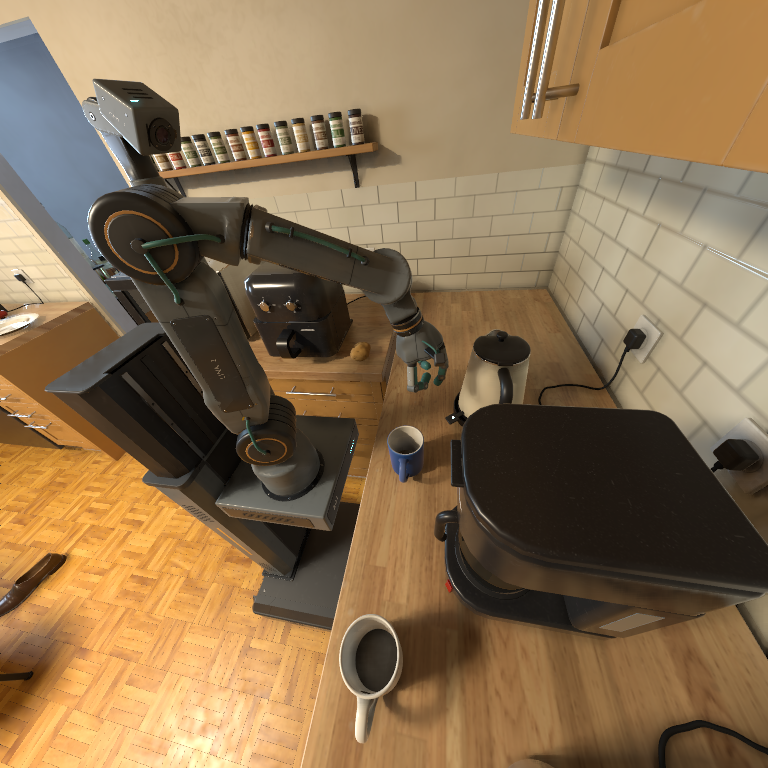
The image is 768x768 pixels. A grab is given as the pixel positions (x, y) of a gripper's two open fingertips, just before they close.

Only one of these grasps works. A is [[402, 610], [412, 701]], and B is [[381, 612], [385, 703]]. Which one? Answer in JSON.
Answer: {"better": "B", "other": "slips"}

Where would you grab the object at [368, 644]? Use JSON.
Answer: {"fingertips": [[355, 702], [369, 611]]}

